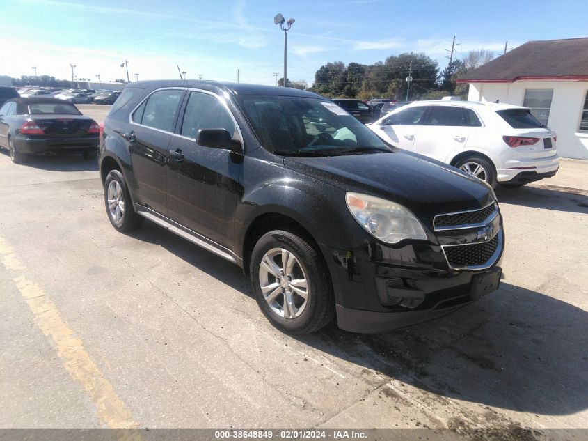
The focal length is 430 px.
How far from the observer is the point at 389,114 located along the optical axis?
912cm

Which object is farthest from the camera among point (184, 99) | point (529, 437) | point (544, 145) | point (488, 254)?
point (544, 145)

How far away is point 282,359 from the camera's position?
2.93 meters

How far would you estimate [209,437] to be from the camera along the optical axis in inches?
88.4

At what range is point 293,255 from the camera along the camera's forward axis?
2973 millimetres

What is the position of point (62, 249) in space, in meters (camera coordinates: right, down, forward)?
(-2.64, 0.33, 4.85)

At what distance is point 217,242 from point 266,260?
2.32 feet

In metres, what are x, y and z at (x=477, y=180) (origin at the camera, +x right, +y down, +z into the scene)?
(1.51, -0.33, 3.51)

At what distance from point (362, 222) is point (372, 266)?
0.28 m

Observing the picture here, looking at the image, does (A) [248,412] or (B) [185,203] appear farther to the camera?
(B) [185,203]

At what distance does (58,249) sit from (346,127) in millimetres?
3492

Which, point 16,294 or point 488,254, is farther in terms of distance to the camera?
point 16,294

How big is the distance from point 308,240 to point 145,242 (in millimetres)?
2926

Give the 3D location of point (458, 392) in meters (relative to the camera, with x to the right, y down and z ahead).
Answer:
(1.03, 1.08, 2.67)

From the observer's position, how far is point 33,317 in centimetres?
337

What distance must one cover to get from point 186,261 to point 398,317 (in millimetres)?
2666

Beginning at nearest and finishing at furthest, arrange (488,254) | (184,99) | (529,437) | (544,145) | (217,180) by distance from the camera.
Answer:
(529,437) → (488,254) → (217,180) → (184,99) → (544,145)

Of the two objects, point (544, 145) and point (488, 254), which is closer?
point (488, 254)

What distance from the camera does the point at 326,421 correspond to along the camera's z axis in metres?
2.39

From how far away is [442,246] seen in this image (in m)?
2.68

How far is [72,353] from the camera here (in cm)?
292

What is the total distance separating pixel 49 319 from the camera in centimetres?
334

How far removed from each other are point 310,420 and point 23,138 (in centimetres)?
999
